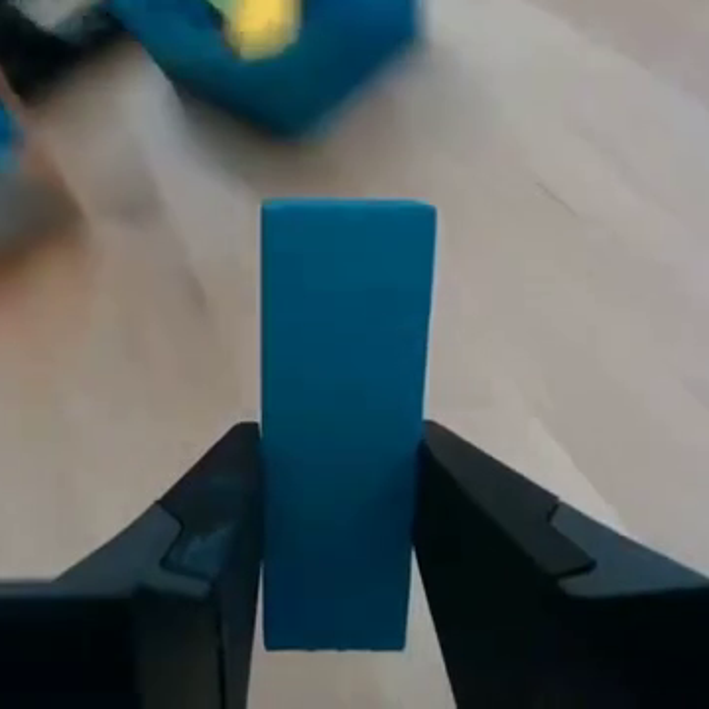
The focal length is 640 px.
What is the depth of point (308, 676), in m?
0.222
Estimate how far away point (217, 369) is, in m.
0.309
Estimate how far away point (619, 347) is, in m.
0.243
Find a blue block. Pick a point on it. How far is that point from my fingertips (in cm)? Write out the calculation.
Where the fingertips would meet: pixel (332, 460), depth ≈ 10.9 cm
Blue block: pixel (347, 249), depth ≈ 9.0 cm
Ahead = object depth - fingertip depth = 9.0 - 10.9 = -1.9 cm
Right of the fingertips ≈ 0.0 cm
Down from the fingertips ≈ -3.3 cm
Total distance = √(ahead² + right² + down²) = √((-1.9)² + 0.0² + (-3.3)²) = 3.8 cm
